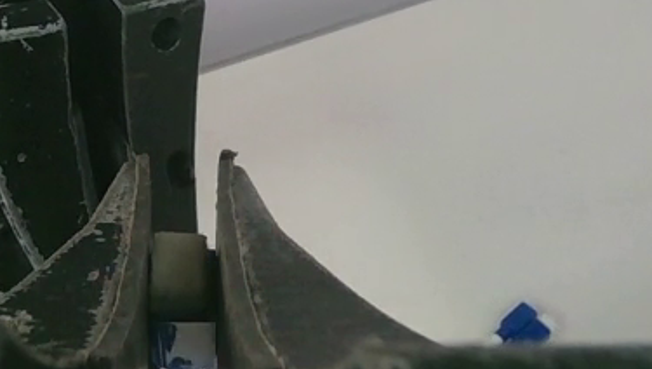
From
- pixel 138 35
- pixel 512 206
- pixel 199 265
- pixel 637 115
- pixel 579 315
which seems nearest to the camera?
pixel 199 265

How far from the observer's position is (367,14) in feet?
2.932

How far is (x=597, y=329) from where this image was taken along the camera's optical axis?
542 mm

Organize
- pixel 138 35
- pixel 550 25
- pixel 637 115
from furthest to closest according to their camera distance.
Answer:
pixel 550 25, pixel 637 115, pixel 138 35

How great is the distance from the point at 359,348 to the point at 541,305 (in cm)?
50.9

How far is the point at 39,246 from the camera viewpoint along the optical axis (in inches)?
5.97

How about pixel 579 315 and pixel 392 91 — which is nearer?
pixel 579 315

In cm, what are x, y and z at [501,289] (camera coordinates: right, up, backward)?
(11.8, -7.1, -56.2)

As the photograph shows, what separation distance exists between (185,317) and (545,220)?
520 mm

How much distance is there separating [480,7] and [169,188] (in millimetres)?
643

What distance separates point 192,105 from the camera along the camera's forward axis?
163 millimetres

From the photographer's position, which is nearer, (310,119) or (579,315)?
(579,315)

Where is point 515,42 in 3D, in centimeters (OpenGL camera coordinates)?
(17.2, 13.3, -72.2)

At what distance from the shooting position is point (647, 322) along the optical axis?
0.545 metres

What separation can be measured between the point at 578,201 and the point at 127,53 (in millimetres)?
515

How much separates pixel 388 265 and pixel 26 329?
514 mm

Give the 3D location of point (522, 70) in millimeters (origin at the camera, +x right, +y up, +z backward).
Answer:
(172, 103, -700)

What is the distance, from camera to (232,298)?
90 mm

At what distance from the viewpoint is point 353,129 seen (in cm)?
66.4

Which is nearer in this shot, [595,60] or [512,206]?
[512,206]

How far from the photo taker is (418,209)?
0.610 metres

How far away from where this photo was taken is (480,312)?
552 millimetres

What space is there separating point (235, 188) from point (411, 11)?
2.186 feet
